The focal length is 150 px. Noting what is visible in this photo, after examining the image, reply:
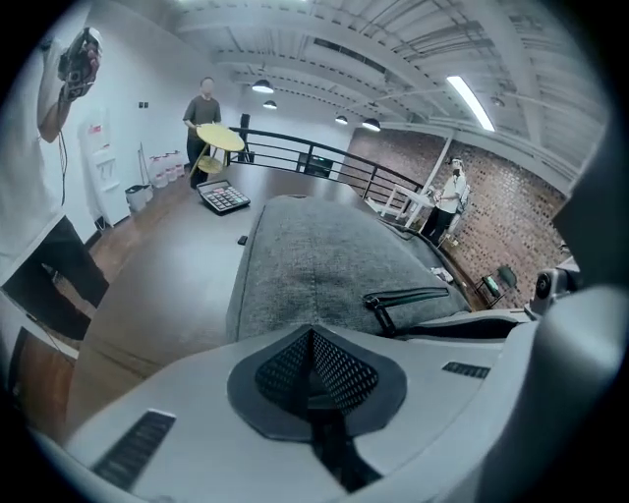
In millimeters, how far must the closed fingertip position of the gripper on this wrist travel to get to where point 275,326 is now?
38

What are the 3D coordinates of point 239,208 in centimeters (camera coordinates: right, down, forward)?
(-20.7, -11.4, 38.0)

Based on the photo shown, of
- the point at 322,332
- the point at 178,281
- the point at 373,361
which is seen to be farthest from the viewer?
the point at 178,281

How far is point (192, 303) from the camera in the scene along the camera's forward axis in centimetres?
18.4

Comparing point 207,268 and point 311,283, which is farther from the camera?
point 207,268

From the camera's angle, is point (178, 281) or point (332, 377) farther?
point (178, 281)

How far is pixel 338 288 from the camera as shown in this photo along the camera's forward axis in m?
0.132

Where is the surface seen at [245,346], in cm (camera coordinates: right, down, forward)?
(-3.8, 5.4, 7.0)

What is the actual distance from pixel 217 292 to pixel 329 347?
20.9cm

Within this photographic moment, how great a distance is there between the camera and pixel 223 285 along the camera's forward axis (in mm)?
219

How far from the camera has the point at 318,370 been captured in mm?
88

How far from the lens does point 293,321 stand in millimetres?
108

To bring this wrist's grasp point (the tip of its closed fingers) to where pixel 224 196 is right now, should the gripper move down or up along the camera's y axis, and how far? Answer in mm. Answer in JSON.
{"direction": "up", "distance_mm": 201}

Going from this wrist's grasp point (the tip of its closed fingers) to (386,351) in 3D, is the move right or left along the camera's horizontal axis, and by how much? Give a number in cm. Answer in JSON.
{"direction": "right", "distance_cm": 2.8}

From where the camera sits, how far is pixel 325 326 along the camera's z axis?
0.320 feet

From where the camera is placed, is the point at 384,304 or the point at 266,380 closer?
the point at 266,380

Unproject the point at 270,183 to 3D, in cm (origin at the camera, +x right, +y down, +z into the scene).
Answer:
(-18.4, -28.4, 58.8)

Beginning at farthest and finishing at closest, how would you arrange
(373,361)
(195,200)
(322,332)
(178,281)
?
(195,200) → (178,281) → (322,332) → (373,361)

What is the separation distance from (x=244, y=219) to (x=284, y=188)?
0.299 m

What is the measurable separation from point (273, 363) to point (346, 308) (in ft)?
0.258

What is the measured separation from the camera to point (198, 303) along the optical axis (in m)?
0.188

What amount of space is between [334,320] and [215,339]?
170mm

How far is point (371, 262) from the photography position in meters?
0.155

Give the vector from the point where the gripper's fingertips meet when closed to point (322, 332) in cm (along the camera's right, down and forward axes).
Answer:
(-0.2, 0.2, -2.0)

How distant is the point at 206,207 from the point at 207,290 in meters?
0.261

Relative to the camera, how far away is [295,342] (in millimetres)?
82

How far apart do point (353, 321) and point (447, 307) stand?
0.427 ft
